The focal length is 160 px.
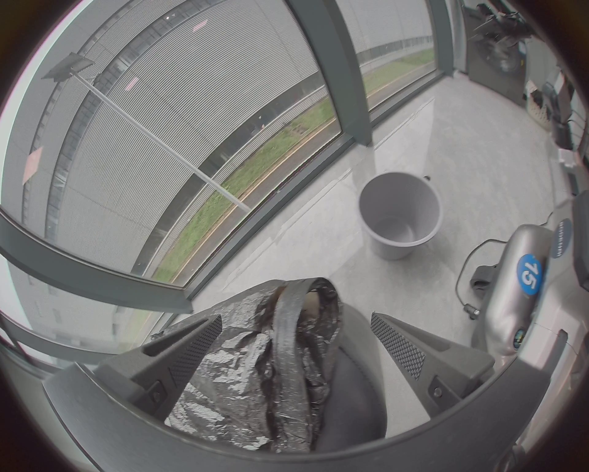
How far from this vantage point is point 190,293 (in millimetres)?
766

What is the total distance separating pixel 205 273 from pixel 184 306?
243 mm

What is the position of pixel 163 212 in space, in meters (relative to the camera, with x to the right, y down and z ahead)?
(-0.516, -0.095, 0.510)

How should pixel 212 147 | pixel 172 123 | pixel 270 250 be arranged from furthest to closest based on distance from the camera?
pixel 270 250
pixel 212 147
pixel 172 123

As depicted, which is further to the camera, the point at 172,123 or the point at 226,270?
the point at 226,270

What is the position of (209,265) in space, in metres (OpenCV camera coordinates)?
(-0.454, 0.148, 0.775)

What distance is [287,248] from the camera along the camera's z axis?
670mm

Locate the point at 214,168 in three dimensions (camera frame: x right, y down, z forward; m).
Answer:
(-0.309, -0.263, 0.542)

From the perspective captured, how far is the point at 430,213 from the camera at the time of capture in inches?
13.60

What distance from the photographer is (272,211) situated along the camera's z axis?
0.744 meters

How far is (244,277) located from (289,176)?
53.4cm

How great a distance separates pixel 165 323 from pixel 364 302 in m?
1.154

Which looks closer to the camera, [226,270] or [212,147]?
[212,147]

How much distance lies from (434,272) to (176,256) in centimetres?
107.6

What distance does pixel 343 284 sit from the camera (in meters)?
0.549

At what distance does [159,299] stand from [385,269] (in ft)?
3.400

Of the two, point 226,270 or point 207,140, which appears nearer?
point 207,140

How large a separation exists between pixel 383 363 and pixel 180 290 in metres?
1.042

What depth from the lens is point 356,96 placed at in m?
0.470

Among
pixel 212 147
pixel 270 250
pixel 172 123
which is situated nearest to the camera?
pixel 172 123

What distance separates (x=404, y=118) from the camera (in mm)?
658

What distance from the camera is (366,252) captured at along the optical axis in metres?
0.559

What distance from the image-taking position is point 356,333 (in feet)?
1.542
